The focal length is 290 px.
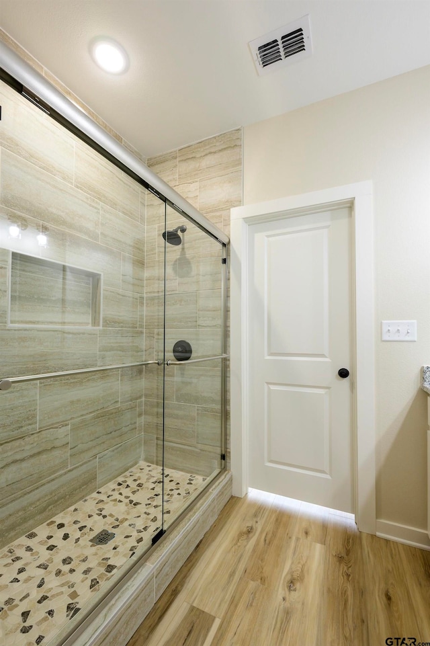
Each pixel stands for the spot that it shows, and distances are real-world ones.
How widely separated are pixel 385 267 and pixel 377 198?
0.39 metres

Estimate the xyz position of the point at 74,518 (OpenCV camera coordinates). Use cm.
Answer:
(-68, 94, 140)

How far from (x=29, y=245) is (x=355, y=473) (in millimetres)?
2057

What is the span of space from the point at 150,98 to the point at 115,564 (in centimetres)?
243

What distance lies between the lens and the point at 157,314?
61.0 inches

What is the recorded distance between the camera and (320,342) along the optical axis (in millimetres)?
1801

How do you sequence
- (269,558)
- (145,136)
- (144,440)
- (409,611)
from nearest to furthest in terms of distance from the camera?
(409,611) < (269,558) < (144,440) < (145,136)

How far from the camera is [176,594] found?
1.18m

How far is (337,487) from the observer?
1.73 m

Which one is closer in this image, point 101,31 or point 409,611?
point 409,611

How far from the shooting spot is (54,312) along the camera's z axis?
4.61 ft

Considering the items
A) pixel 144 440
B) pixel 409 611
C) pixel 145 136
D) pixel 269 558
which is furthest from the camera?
pixel 145 136

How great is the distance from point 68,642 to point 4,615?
1.08 feet

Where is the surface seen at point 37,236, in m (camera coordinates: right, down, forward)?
(-0.81, -0.39, 1.33)

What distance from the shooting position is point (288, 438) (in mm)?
1881

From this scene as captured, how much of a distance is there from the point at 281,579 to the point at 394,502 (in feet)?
2.39

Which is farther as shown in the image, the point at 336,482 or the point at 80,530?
the point at 336,482

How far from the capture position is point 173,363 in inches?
60.9

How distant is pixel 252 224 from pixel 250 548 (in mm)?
1903

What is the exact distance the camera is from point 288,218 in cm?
191

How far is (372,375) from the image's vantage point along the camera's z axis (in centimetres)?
159

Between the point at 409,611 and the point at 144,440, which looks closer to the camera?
the point at 409,611

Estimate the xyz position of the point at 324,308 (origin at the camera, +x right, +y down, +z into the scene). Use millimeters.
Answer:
(679, -91, 1796)
